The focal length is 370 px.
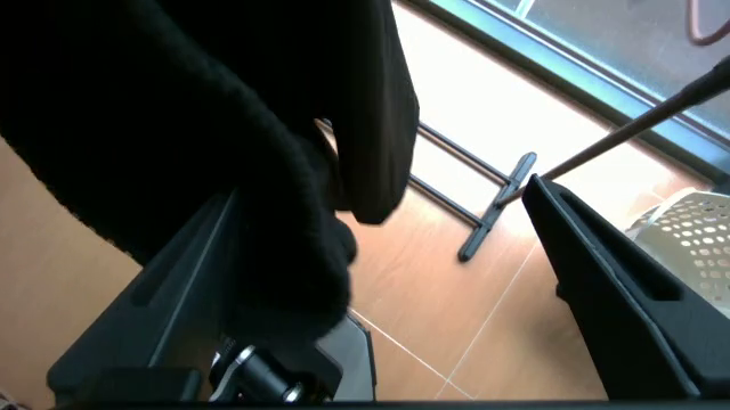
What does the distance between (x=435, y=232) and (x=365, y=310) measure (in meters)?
0.32

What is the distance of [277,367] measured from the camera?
90.8cm

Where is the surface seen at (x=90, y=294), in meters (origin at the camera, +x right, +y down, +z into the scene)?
(-0.877, 0.285, 1.178)

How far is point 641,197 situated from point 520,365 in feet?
2.08

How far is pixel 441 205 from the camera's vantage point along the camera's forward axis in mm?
1146

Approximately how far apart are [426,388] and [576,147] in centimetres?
86.9

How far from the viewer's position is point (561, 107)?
116.6 cm

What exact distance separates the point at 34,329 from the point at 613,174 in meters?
1.90

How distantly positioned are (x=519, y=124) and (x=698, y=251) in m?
0.59

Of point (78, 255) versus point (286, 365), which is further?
point (78, 255)

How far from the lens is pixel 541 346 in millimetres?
1075

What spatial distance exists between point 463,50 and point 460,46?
0.066 feet

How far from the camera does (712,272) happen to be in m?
0.99

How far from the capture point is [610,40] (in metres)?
1.04

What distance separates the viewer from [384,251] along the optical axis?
113.5 cm

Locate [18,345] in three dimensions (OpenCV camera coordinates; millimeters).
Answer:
(-1108, 450, 1178)

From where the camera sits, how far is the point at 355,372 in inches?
33.78

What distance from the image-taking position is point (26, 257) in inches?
47.66

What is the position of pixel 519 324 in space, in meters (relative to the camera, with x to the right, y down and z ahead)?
(0.461, 0.348, 1.083)
